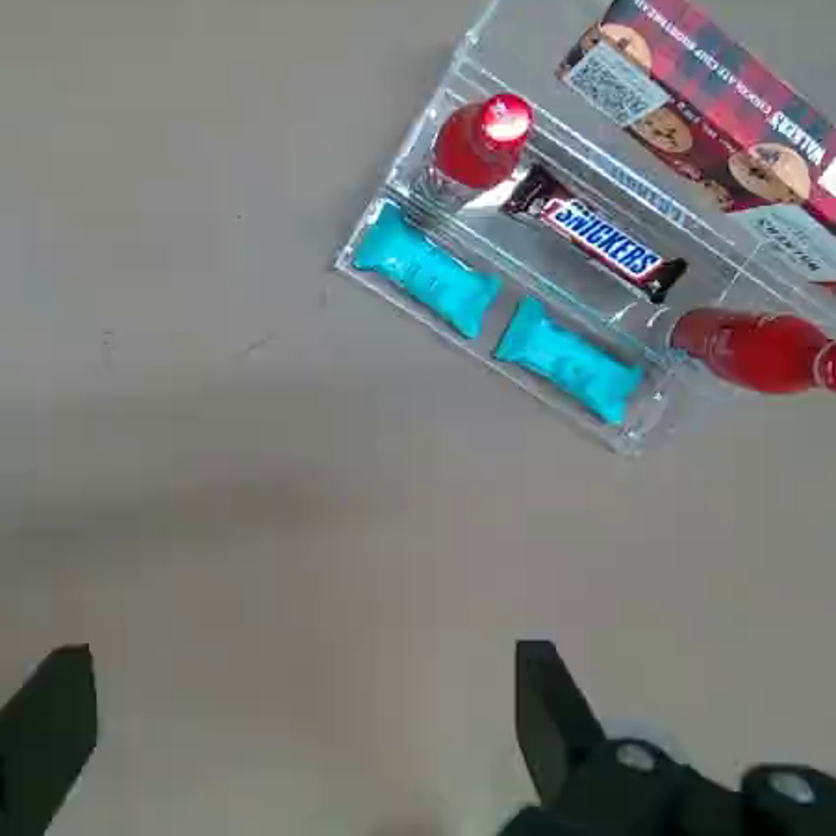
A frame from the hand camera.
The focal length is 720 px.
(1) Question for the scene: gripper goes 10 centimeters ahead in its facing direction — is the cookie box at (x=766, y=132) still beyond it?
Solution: Yep.
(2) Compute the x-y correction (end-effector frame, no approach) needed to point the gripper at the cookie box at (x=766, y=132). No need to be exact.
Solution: 23 centimeters to the right / 17 centimeters up.
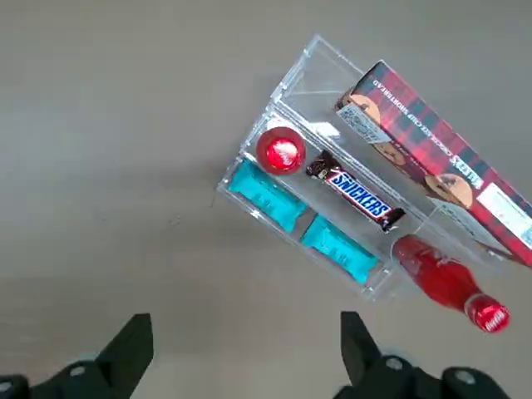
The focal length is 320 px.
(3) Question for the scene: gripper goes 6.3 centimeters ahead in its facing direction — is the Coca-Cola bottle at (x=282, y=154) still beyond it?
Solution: Yep.
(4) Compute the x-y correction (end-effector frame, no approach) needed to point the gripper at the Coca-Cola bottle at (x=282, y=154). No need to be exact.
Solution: 2 centimeters to the right / 8 centimeters up.
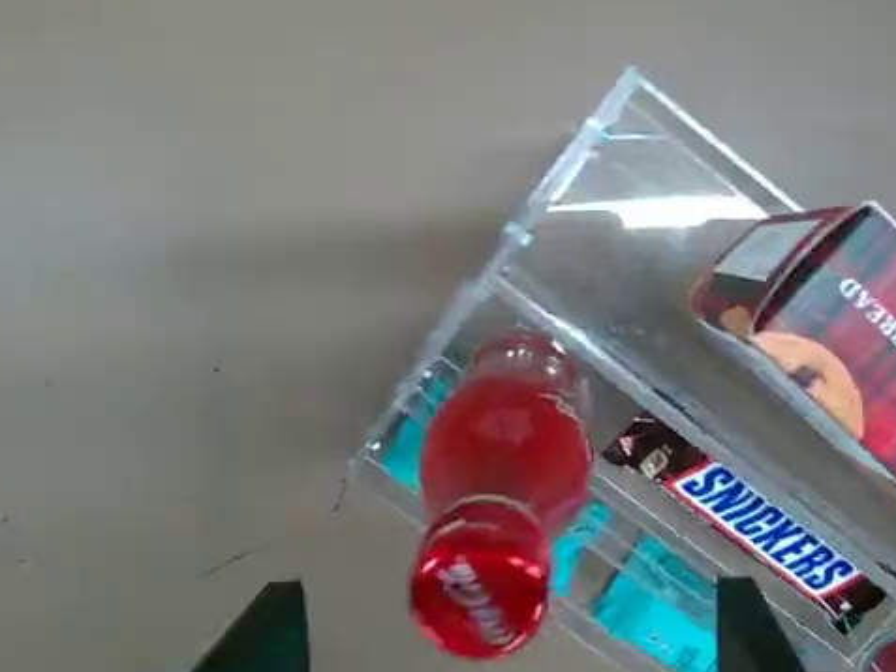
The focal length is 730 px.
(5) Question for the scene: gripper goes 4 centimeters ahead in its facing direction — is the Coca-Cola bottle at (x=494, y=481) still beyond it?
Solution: Nope.
